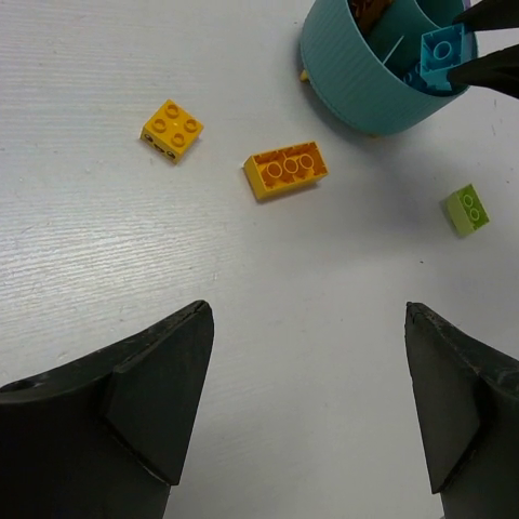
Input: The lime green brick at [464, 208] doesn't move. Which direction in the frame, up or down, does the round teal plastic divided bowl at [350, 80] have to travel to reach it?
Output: down
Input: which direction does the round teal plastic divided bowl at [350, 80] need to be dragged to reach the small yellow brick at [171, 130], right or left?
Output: left
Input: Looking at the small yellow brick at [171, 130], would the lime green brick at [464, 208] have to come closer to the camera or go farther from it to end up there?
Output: closer
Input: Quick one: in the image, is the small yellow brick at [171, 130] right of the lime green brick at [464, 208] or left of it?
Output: left
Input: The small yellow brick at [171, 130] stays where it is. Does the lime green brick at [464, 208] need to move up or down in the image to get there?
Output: up
